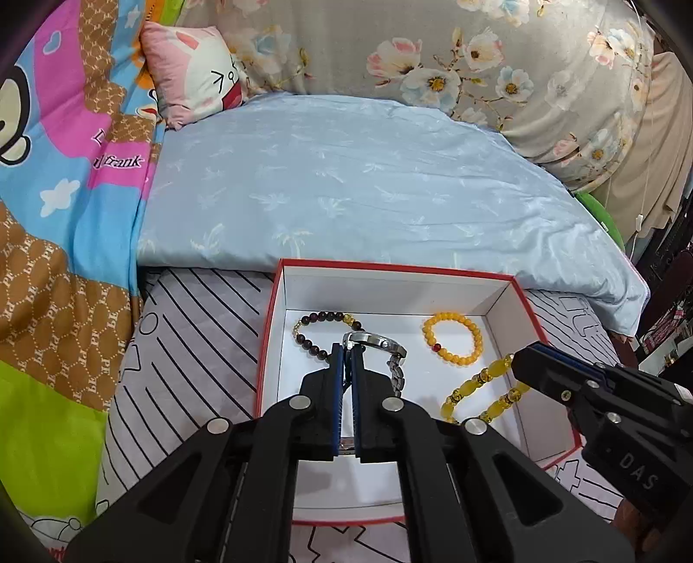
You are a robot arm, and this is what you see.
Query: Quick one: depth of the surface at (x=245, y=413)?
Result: 17.4 cm or so.
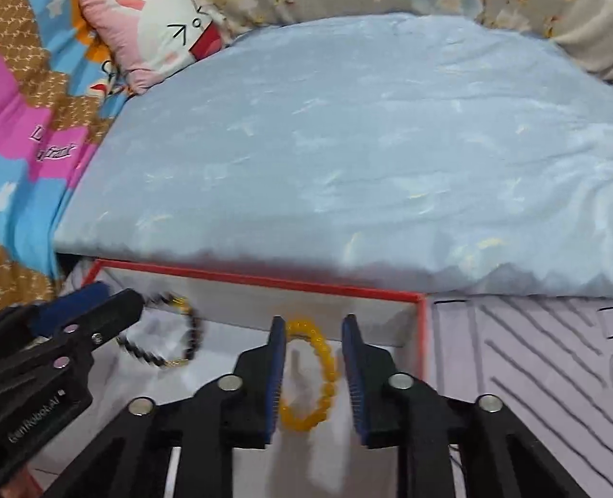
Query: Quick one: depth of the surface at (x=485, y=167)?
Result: 22.1 cm or so.
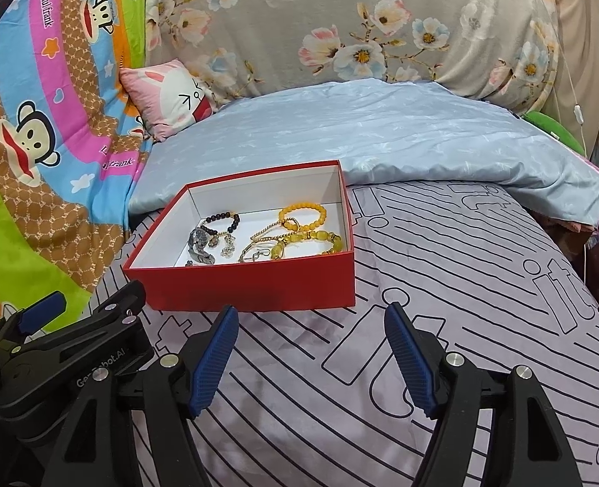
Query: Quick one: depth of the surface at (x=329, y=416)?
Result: 15.5 cm or so.
